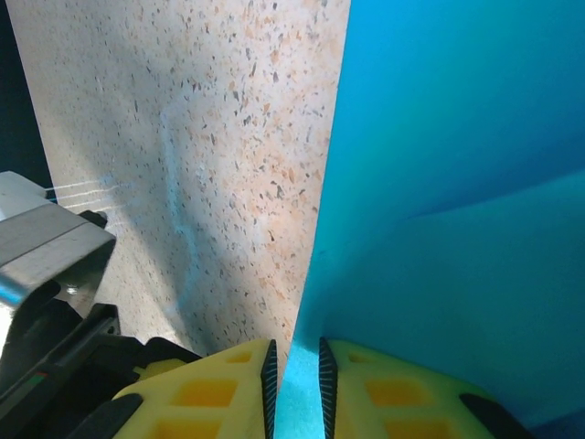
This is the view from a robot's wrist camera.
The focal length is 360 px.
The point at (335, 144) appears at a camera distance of 8 cm.
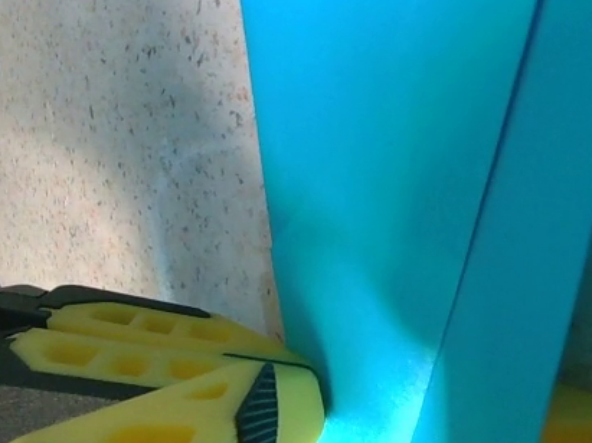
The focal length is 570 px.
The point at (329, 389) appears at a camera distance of 13 cm.
